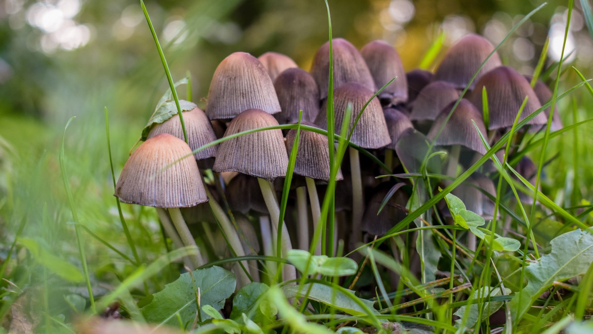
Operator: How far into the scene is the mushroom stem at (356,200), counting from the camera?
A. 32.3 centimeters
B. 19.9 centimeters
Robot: B. 19.9 centimeters
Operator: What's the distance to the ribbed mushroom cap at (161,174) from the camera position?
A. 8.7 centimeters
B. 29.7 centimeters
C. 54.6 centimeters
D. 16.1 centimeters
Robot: D. 16.1 centimeters
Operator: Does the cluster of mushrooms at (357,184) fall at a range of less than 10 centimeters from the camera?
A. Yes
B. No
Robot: B. No
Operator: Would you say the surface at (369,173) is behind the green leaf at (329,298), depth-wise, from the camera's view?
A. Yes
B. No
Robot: A. Yes
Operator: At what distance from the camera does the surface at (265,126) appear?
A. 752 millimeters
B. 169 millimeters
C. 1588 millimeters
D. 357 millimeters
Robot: B. 169 millimeters
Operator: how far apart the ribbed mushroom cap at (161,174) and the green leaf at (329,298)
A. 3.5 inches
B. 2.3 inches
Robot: B. 2.3 inches
